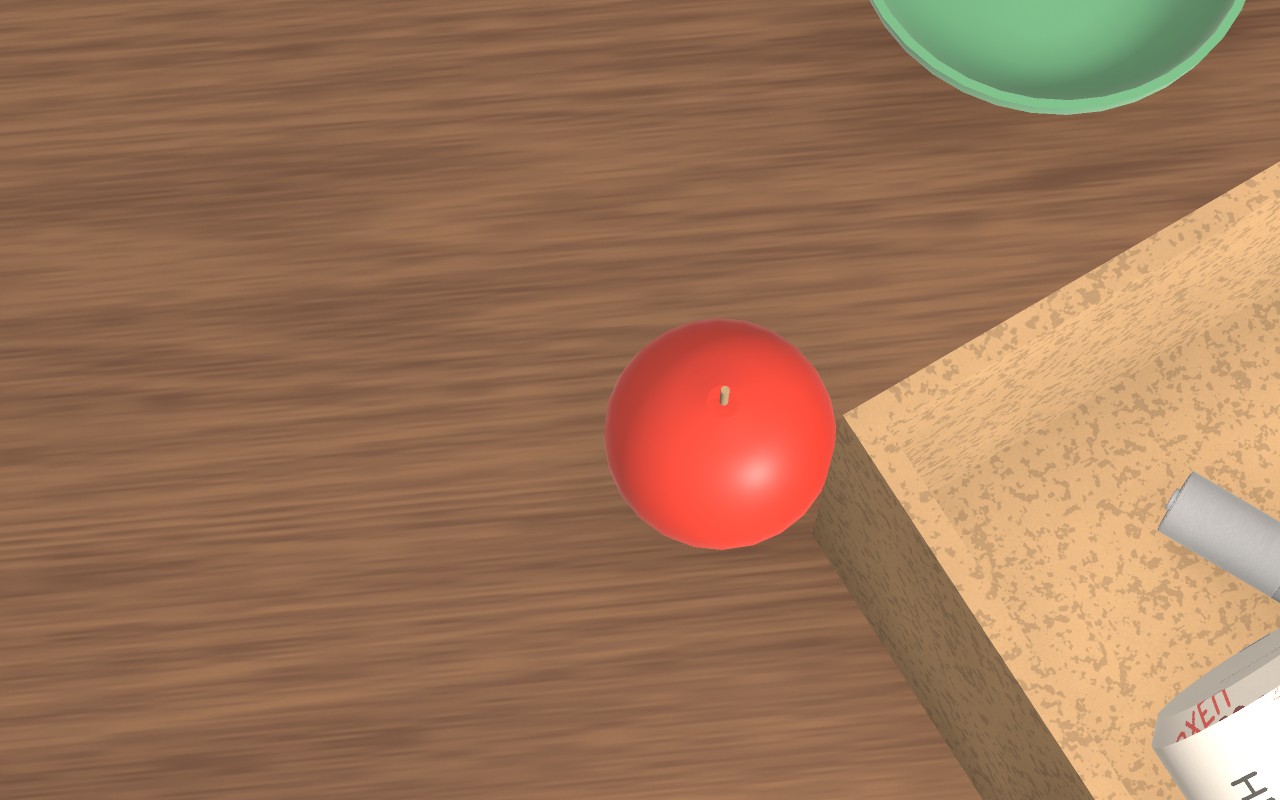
depth of pixel (516,561)
=> roughly 836 millimetres
How far is pixel (893,541) from where the picture was taken?
=> roughly 748 millimetres
What distance separates pixel (921,361) from the camera?
=> roughly 857 millimetres
So how far away from us is pixel (1186,655) in this picture?
=> roughly 826 millimetres
If you measured straight from pixel (906,418) to pixel (893,541) with a ruler, what would you get?
=> roughly 38 millimetres
How far is pixel (921,361) from pixel (1186,655)?
=> roughly 121 millimetres
What's the camera depth reading for pixel (906,418)?
=> roughly 731 millimetres
